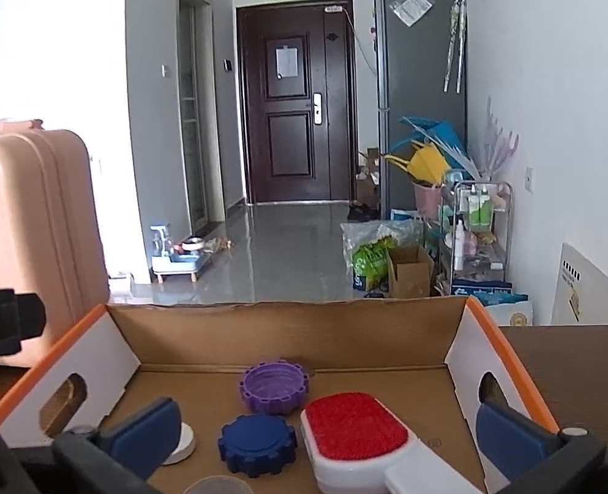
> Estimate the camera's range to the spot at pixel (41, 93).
2.45 m
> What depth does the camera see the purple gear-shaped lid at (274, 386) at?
0.33 m
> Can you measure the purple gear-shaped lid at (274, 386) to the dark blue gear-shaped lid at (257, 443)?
0.06 m
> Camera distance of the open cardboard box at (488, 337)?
0.30 m
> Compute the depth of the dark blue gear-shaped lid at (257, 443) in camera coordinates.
0.28 m
